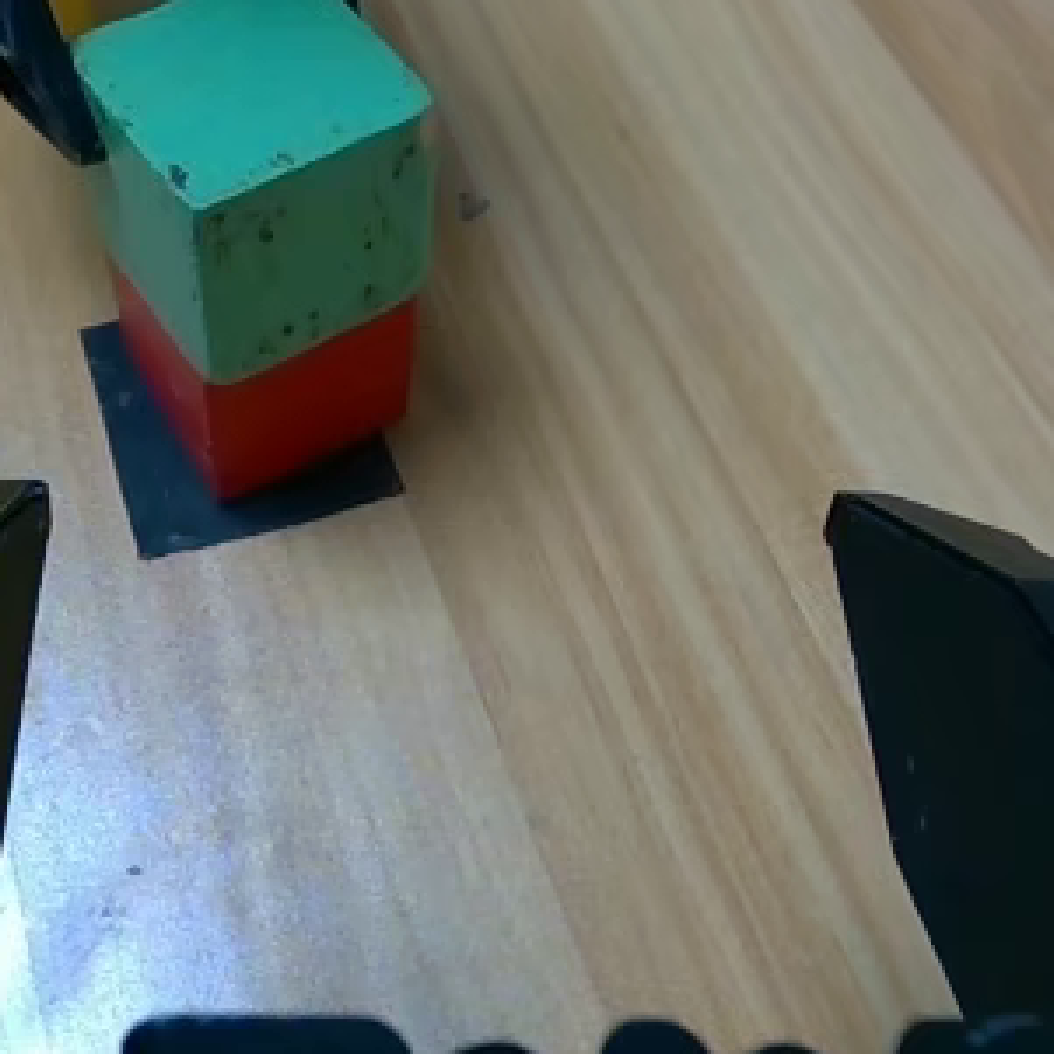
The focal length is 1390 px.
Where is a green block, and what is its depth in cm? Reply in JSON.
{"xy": [267, 180], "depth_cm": 19.0}
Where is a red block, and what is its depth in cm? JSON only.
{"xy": [267, 425], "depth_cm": 23.6}
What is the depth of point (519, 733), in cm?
22.5
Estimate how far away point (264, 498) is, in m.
0.252
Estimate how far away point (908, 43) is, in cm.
30.9
